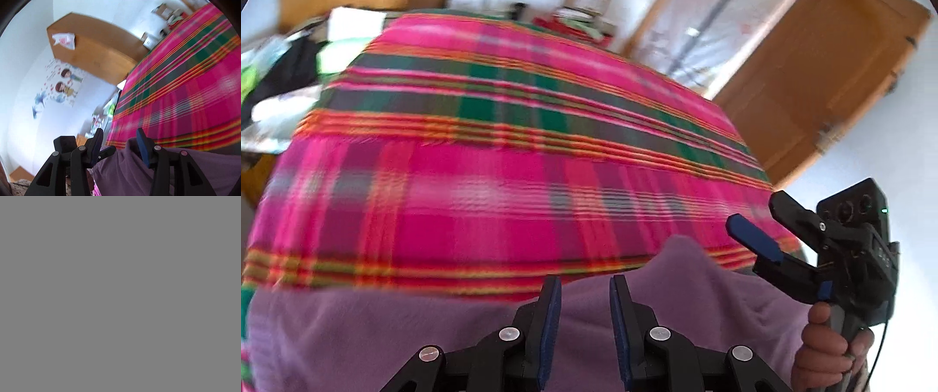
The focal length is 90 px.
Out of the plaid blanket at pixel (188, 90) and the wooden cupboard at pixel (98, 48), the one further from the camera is the wooden cupboard.
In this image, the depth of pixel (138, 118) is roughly 0.244 m.
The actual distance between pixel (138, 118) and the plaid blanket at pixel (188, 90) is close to 0.148 m.
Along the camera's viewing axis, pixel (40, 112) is 1.200 m out.
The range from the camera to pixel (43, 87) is 1.263 m.
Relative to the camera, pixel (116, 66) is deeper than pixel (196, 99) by 1.073 m.
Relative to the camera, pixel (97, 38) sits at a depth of 0.866 m.
